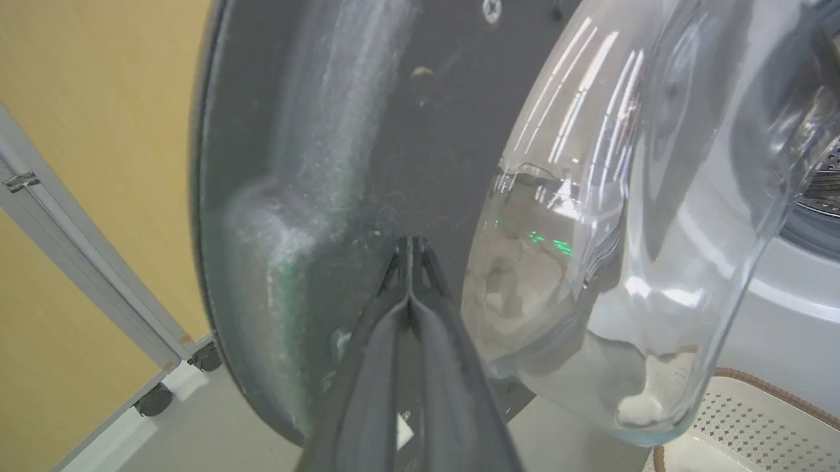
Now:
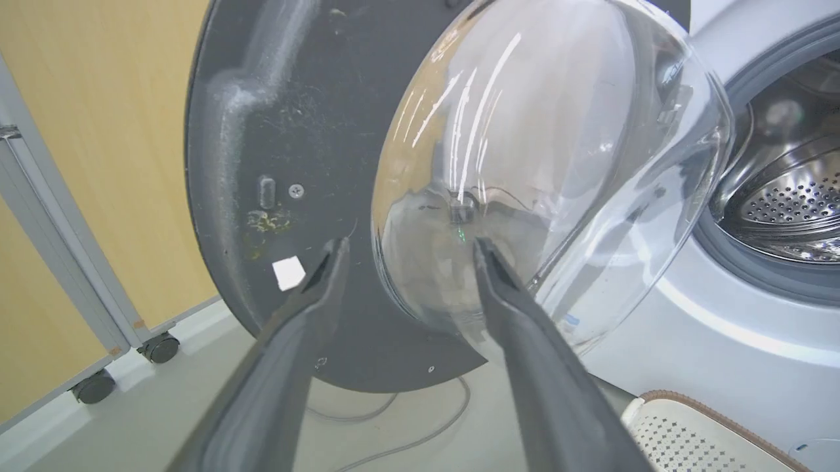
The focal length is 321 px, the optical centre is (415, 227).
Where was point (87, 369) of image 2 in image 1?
[144, 386]
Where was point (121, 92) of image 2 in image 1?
[125, 119]
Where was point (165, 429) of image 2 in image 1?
[224, 434]
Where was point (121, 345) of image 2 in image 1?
[172, 359]
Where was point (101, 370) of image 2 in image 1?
[157, 384]
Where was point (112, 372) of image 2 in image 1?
[168, 384]
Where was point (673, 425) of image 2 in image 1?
[729, 401]
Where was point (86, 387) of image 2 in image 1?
[146, 402]
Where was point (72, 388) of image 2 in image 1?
[134, 404]
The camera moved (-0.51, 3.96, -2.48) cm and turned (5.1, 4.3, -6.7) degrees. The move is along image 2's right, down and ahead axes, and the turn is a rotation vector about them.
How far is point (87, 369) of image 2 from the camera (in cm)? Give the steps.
Match in image 1: (144, 386)
Lens distortion: too large to triangulate
Depth ≈ 65.5 cm
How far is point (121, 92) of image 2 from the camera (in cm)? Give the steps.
Match in image 1: (125, 119)
Lens distortion: too large to triangulate
Depth ≈ 58.3 cm
